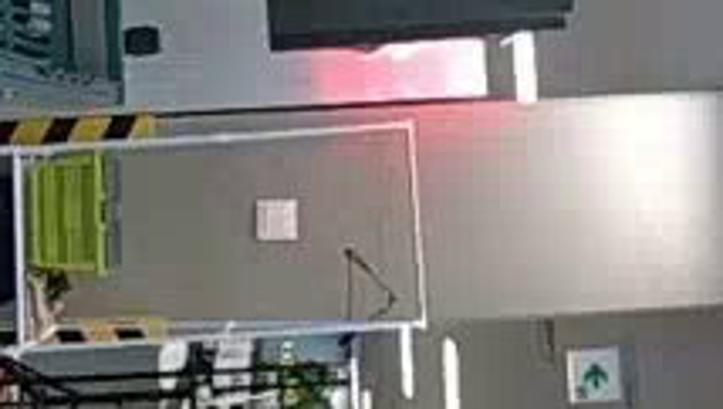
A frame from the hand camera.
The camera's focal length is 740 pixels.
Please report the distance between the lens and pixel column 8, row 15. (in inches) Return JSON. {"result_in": 22.1}
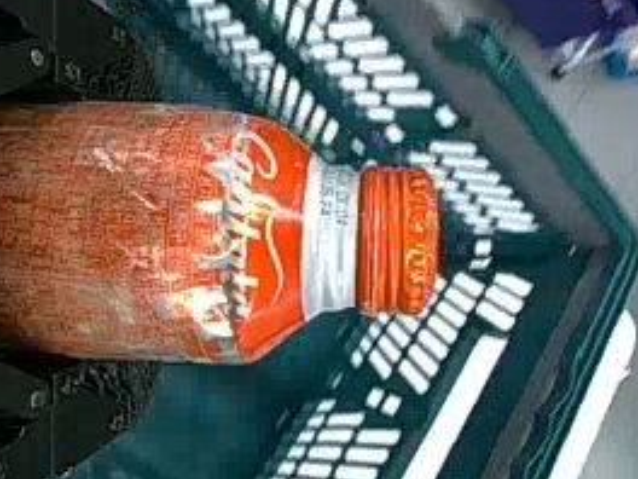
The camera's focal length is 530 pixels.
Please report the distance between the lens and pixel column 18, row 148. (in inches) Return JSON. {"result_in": 5.3}
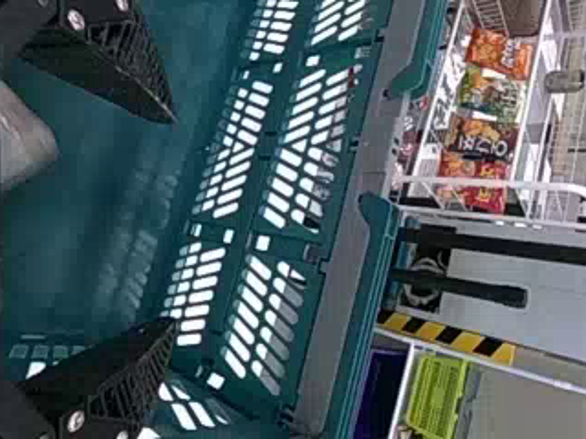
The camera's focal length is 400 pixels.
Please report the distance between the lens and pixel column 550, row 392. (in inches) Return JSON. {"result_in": 61.0}
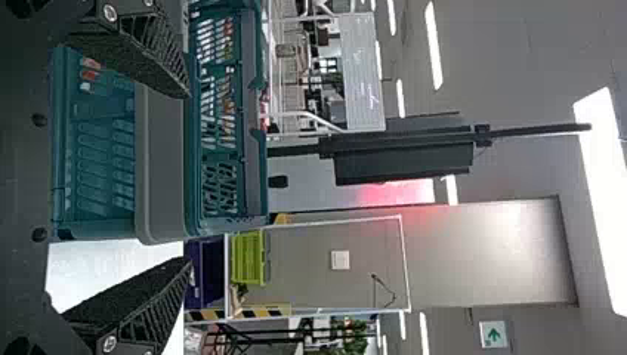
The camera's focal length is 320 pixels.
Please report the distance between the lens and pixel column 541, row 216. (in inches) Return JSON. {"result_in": 86.9}
